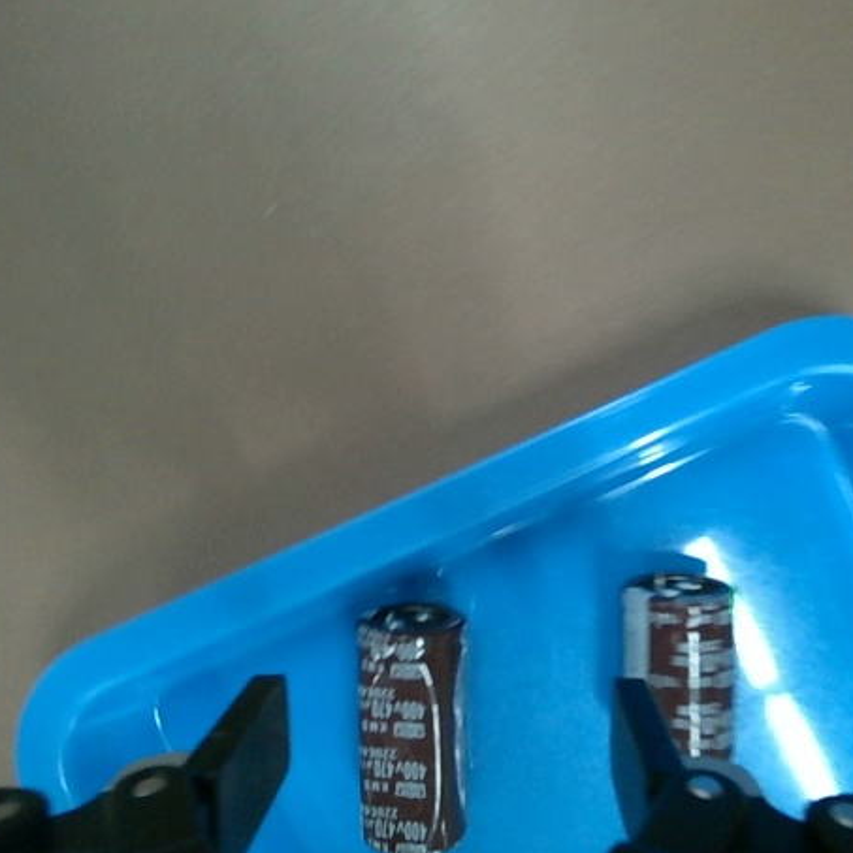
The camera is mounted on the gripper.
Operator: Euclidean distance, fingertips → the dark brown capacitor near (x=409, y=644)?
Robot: 1.0 in away.
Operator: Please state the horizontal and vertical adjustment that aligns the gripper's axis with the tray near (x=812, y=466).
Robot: The gripper should go 3.9 in to the right and 2.2 in up.
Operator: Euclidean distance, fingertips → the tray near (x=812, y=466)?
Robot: 4.8 in away.
